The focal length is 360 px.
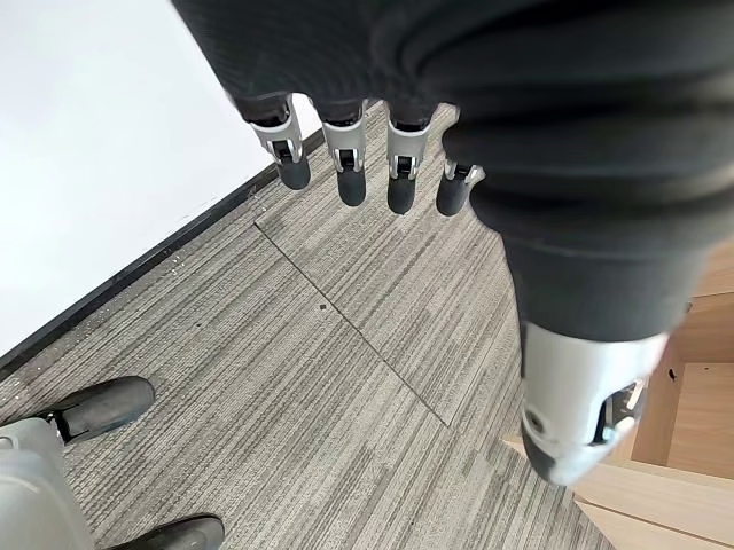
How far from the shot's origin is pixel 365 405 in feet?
2.27

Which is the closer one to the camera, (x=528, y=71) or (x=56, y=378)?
(x=528, y=71)

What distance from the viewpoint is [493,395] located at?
2.956ft

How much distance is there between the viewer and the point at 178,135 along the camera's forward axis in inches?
18.07

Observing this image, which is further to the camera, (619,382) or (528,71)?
(619,382)

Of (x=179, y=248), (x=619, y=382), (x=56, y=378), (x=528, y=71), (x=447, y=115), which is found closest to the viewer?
(x=528, y=71)

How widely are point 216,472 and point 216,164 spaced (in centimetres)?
46.5

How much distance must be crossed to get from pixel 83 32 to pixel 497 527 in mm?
1079

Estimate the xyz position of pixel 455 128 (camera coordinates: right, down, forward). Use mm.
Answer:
(14, -30, 64)

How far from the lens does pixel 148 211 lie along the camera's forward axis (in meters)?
0.49

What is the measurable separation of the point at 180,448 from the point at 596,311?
1.994ft

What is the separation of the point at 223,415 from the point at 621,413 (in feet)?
1.94

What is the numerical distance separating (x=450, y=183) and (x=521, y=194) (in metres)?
0.10

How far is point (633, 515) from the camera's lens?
33.34 inches

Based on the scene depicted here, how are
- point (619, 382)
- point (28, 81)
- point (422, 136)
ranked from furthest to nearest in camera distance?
1. point (28, 81)
2. point (422, 136)
3. point (619, 382)

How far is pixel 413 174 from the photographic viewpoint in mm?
169

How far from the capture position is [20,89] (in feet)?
1.02

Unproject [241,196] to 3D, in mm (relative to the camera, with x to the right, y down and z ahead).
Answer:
(-233, -170, 616)

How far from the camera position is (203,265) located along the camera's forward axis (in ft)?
1.90

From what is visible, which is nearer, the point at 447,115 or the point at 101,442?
the point at 101,442

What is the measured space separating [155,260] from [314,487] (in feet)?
1.48

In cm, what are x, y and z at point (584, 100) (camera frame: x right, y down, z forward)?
(2.7, -2.6, 4.8)

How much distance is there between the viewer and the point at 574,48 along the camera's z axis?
4.4 centimetres
